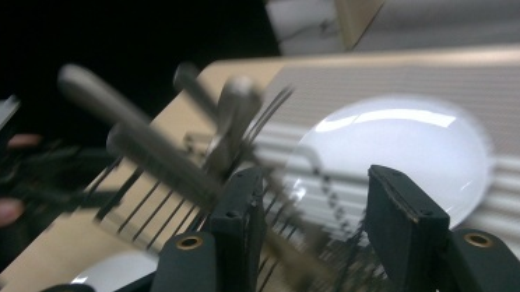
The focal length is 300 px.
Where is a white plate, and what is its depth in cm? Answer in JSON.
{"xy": [411, 134], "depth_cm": 33.5}
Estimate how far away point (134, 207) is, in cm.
43.3
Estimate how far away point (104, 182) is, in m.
0.512
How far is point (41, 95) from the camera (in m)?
1.011
